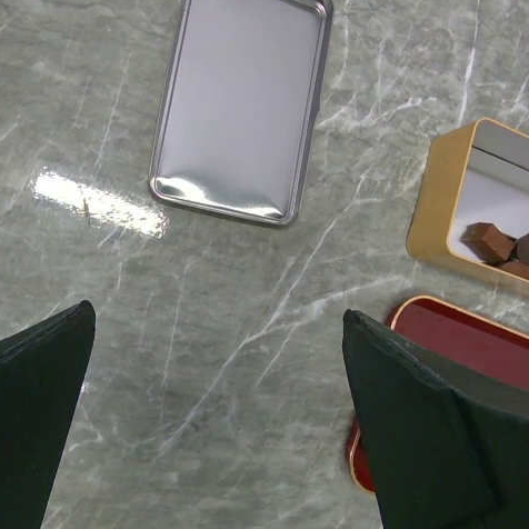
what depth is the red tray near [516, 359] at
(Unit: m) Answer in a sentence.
The camera sees the red tray near [516, 359] at a depth of 0.40 metres.

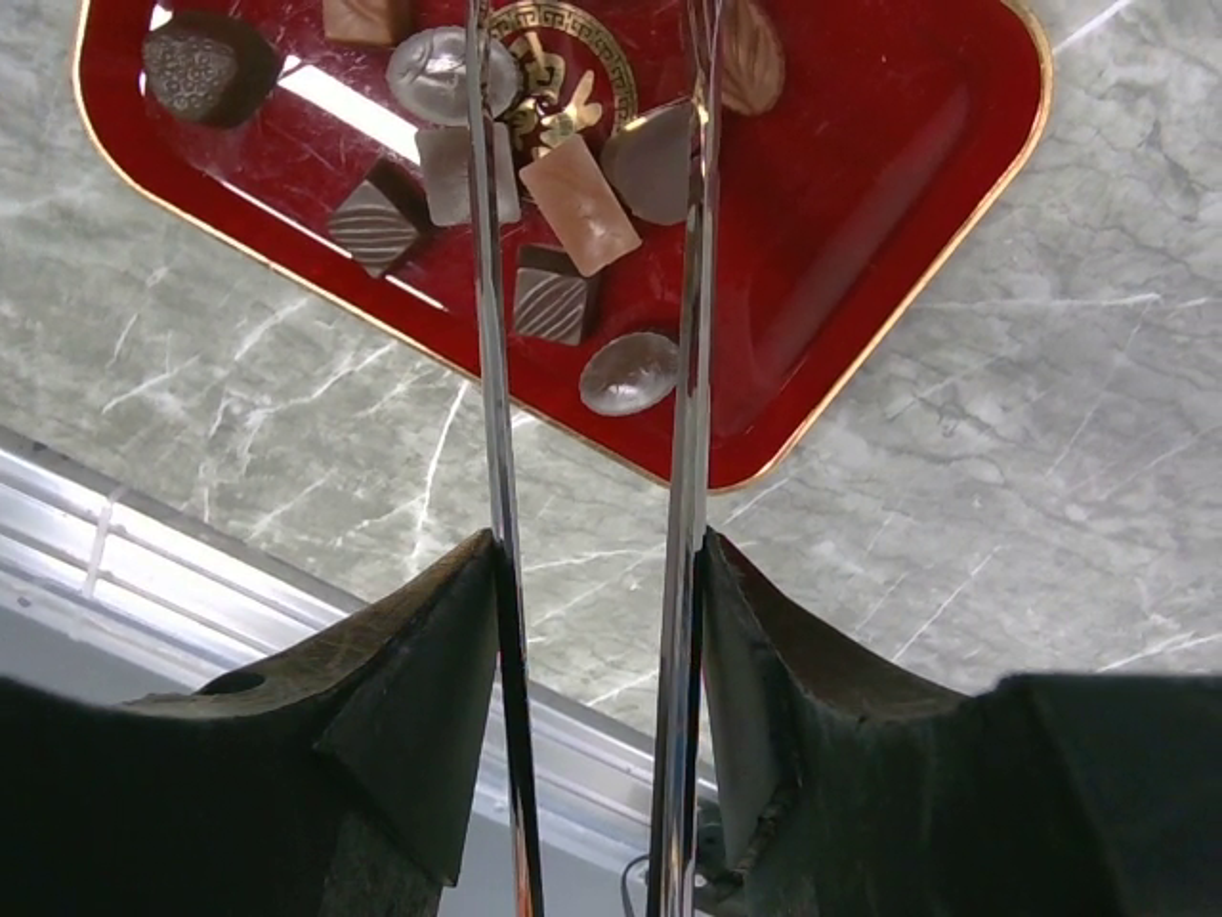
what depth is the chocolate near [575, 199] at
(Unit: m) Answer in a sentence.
The camera sees the chocolate near [575, 199] at a depth of 0.22 metres.

